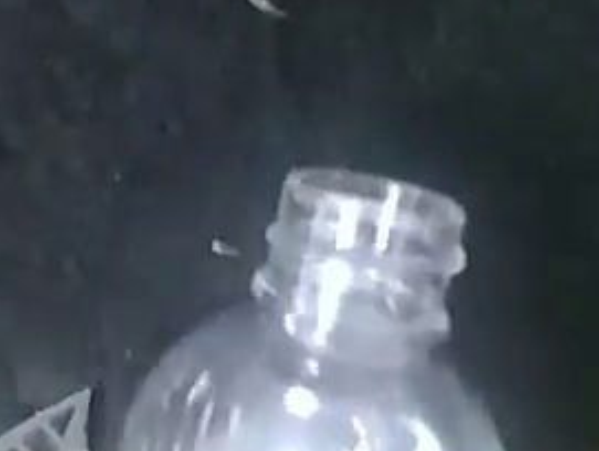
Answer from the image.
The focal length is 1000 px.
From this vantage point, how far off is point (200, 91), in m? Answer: That's 0.127 m.
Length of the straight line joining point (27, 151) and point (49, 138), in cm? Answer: My estimate is 0.4 cm.
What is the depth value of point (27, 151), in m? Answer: It's about 0.130 m away.
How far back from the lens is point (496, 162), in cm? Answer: Looks like 12.8 cm.
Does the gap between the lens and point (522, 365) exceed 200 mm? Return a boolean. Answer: False
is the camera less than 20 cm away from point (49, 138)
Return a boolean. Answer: True
